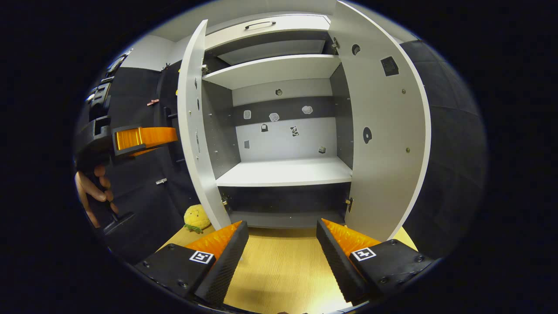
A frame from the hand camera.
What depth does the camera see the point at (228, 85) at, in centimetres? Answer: It's 52.4 centimetres away.
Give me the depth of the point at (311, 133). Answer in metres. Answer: 0.614 metres.
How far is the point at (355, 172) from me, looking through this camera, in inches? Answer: I'd say 14.0 inches.
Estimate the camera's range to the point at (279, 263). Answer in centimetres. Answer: Roughly 36.1 centimetres from the viewpoint.
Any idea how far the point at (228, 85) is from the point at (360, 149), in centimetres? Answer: About 60.9 centimetres.
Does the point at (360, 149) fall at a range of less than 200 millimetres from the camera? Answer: nope
